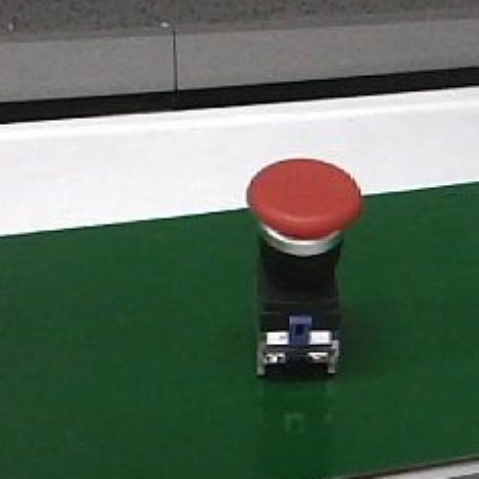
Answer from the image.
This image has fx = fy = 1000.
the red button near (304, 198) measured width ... 1.4 inches
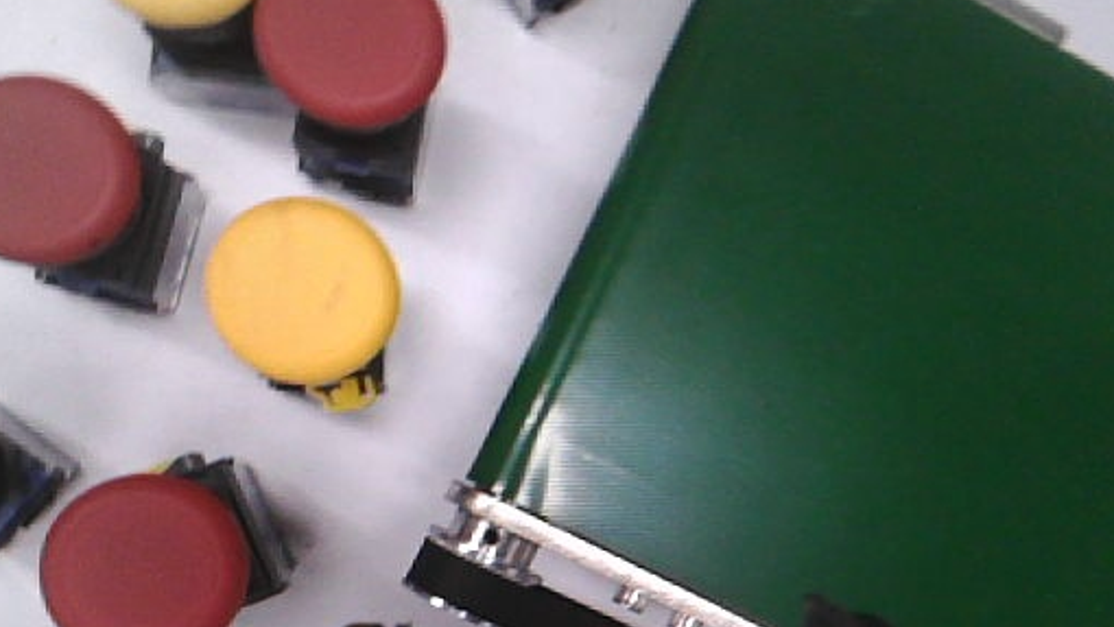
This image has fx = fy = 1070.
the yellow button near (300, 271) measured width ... 1.5 inches
